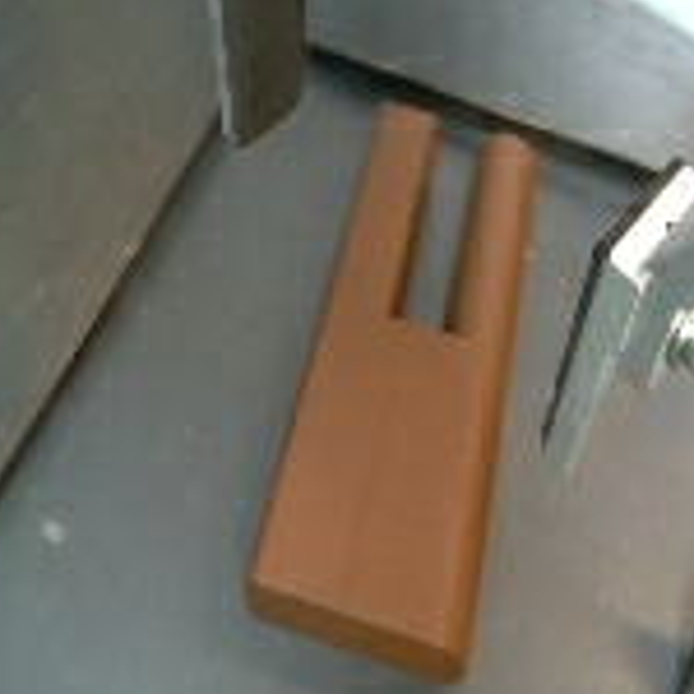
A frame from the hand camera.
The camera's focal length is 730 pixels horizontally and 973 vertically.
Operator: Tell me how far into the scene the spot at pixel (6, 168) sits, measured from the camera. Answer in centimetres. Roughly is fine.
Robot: Approximately 24 cm
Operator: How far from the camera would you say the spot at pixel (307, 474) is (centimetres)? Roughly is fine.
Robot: Approximately 21 cm
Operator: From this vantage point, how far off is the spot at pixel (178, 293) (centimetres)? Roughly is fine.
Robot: Approximately 27 cm
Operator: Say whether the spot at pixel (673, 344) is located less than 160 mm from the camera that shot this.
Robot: Yes
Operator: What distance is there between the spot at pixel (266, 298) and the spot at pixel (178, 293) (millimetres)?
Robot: Approximately 32 mm
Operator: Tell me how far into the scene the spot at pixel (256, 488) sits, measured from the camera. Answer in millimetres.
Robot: Approximately 231 mm
